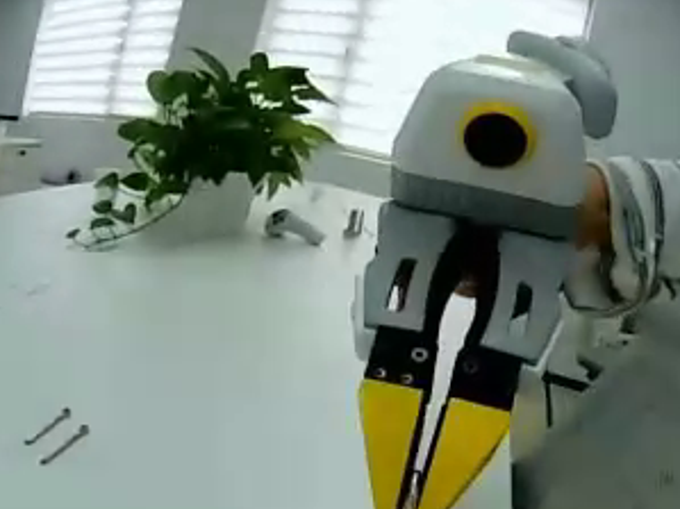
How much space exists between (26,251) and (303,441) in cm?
58.8

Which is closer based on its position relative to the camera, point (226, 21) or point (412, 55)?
point (412, 55)

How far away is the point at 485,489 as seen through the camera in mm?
323

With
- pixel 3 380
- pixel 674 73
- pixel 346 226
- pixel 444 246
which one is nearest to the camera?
pixel 444 246

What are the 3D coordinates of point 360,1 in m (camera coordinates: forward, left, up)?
(2.420, -0.074, 1.422)

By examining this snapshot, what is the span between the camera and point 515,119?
153 millimetres

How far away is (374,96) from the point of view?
2477 mm

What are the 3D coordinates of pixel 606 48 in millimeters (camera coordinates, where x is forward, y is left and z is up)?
(1981, -1262, 1086)

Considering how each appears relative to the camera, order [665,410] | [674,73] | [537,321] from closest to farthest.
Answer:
[537,321] → [665,410] → [674,73]

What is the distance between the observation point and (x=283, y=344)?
512mm

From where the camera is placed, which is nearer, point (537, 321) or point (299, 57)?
point (537, 321)

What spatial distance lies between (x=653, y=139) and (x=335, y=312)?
6.946 ft

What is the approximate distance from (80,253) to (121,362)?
36.2 cm

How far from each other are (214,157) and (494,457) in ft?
2.229

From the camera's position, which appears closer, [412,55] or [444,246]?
[444,246]

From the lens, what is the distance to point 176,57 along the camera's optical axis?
277.4cm

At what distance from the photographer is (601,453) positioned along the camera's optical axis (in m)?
0.286

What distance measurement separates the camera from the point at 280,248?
901 mm

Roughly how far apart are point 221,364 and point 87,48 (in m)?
3.672

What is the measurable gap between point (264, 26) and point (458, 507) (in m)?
2.799

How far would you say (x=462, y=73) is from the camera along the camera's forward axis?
15.7cm

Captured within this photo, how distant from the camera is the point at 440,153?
0.174m

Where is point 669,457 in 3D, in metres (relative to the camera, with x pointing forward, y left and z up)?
(0.233, -0.209, -0.123)
